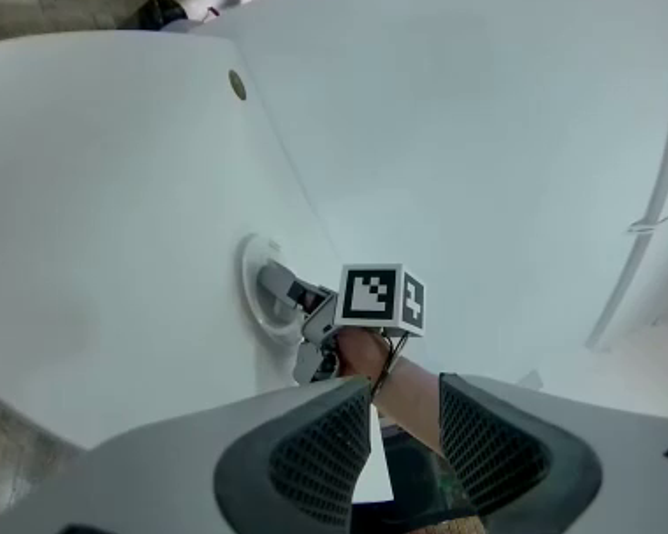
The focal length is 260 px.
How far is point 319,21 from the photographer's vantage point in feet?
1.413

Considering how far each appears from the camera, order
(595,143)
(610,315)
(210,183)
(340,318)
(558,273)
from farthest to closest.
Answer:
(610,315)
(558,273)
(595,143)
(210,183)
(340,318)

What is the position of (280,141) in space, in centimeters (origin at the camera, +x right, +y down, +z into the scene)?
(-13.6, -29.1, 60.1)

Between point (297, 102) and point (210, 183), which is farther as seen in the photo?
point (297, 102)

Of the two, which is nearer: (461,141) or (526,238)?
(461,141)

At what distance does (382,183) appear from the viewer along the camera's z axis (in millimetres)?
668

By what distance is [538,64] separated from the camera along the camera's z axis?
0.420 meters

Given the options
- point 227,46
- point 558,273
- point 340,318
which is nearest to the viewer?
point 340,318

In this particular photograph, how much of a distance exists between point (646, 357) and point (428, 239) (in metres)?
2.459

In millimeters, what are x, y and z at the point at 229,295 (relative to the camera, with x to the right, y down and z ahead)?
(-117, 33, 303)

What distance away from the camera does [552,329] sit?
1234 mm

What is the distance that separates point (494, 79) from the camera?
18.45 inches

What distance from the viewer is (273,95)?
535 mm

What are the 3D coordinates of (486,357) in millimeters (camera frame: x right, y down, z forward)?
(855, 555, 1344)

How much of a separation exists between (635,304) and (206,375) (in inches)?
91.08

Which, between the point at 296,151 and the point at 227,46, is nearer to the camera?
the point at 227,46

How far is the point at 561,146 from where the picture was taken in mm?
555

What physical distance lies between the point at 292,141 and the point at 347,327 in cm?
49.3

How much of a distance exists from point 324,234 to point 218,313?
0.500m

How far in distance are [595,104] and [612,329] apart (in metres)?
1.790

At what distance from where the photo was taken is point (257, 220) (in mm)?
416

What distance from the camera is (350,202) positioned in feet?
2.318

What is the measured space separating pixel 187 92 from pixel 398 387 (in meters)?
0.440
